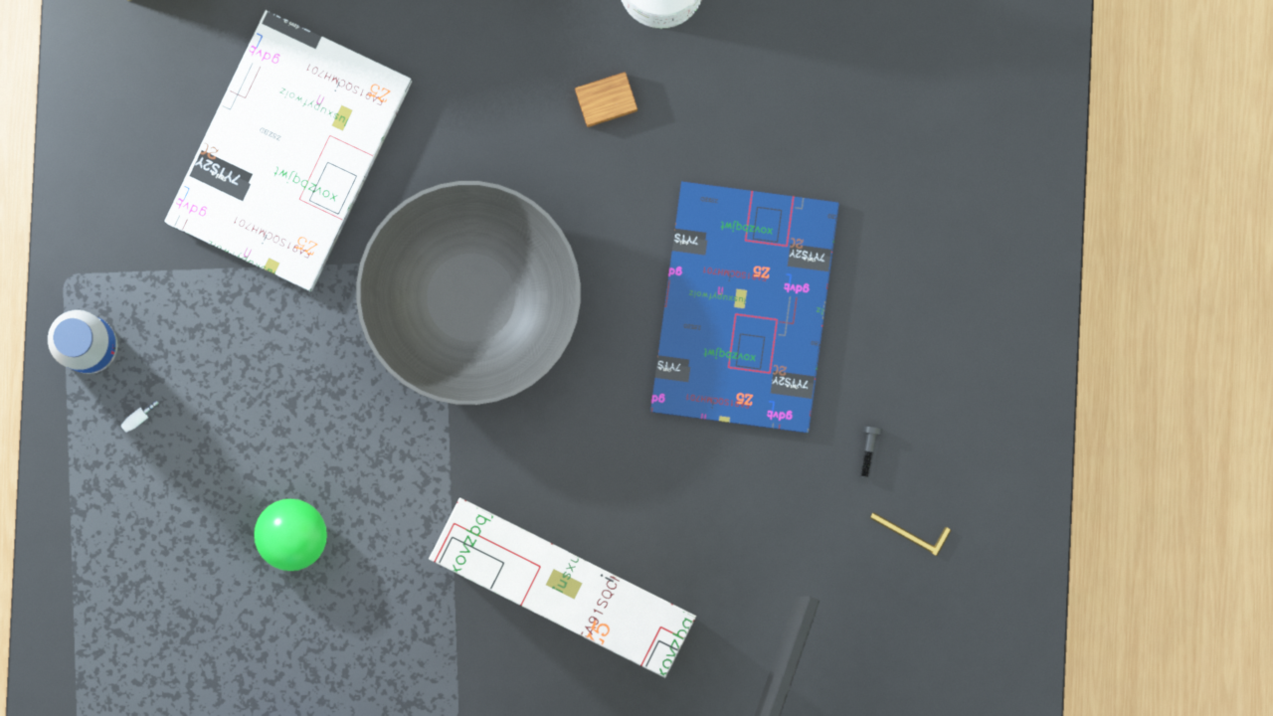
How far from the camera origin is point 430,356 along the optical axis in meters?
4.588

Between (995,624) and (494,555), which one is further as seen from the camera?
(995,624)

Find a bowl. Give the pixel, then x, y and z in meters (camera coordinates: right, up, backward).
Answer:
(467,292), at (-0.134, 0.052, -4.601)

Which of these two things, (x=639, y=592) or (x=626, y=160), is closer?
(x=639, y=592)

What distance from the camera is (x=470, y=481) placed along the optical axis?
15.090 feet

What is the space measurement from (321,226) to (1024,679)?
0.662m

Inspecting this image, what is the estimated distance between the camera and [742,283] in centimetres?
459.5

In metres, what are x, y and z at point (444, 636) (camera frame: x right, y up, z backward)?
(-0.152, -0.221, -4.594)

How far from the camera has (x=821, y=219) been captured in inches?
180.97

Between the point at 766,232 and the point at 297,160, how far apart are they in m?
0.375

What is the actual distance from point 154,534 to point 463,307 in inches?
11.97

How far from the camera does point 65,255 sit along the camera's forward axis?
4607mm

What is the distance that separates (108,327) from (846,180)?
0.596 m

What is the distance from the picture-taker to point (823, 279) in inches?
180.89

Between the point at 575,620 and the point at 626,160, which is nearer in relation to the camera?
the point at 575,620

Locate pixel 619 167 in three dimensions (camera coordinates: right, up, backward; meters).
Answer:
(-0.014, 0.151, -4.610)

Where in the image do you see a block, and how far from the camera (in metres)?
(606, 99), 4.593 metres

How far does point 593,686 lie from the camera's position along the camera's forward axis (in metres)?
4.593

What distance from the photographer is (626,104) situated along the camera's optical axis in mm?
4592
